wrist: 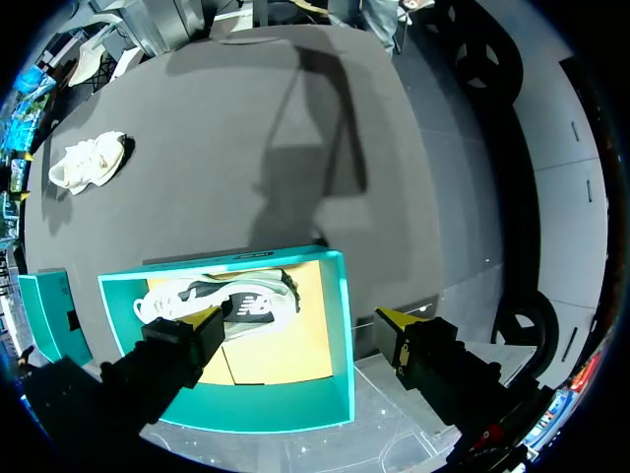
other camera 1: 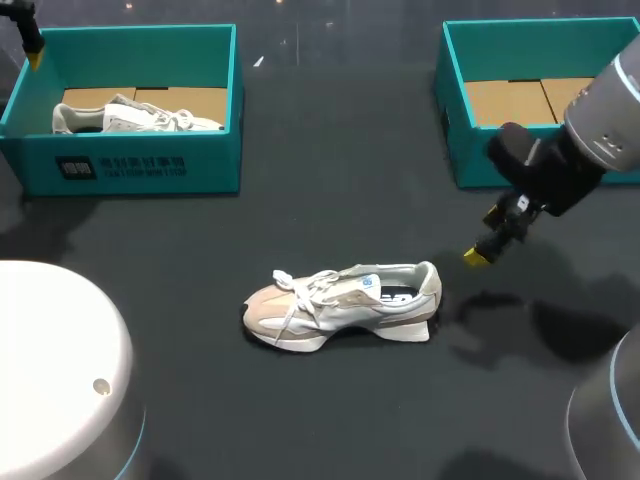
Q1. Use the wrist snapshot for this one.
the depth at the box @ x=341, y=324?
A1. 0.261 metres

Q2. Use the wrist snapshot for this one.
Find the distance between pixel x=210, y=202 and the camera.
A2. 0.351 metres

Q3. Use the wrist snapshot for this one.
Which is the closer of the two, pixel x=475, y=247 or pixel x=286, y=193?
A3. pixel x=286, y=193

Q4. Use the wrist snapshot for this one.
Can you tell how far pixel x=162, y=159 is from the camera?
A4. 0.336 metres

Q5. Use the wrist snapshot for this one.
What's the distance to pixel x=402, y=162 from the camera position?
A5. 0.396 metres

